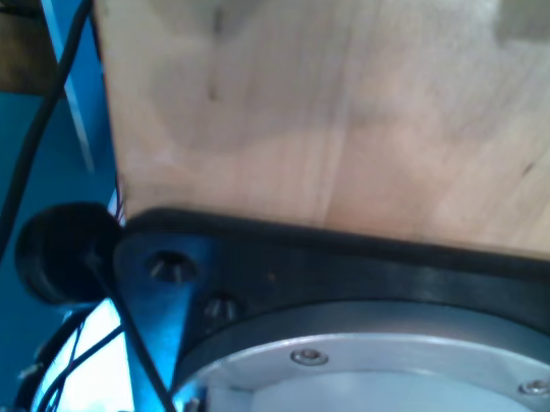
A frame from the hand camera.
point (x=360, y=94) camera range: 0.092 m.
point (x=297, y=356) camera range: 0.142 m.
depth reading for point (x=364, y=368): 0.141 m.
